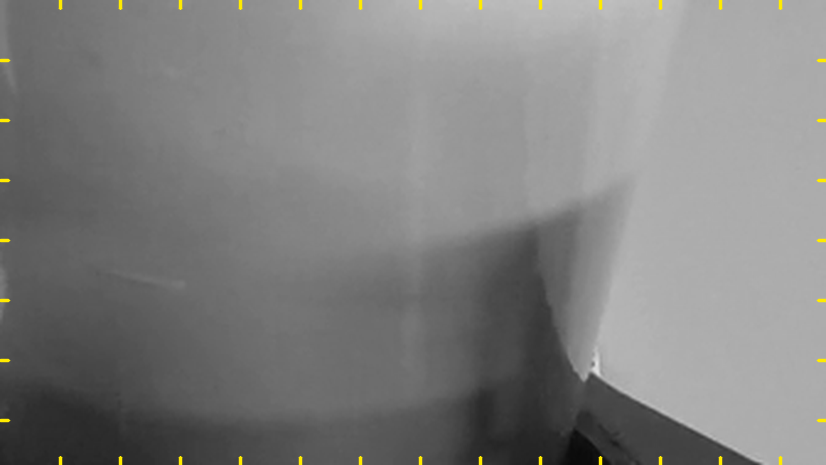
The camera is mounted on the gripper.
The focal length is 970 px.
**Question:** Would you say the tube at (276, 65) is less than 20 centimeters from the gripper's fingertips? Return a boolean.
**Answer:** true

